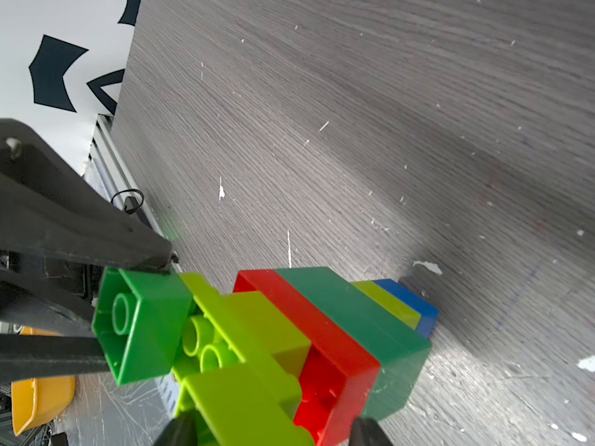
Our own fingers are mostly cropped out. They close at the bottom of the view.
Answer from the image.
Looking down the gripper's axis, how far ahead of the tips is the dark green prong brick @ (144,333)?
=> 2.8 cm or so.
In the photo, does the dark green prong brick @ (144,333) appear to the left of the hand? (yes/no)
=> Yes
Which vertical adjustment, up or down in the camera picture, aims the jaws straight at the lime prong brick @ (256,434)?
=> Direction: up.
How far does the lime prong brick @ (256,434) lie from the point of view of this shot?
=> Maybe 8.3 cm.
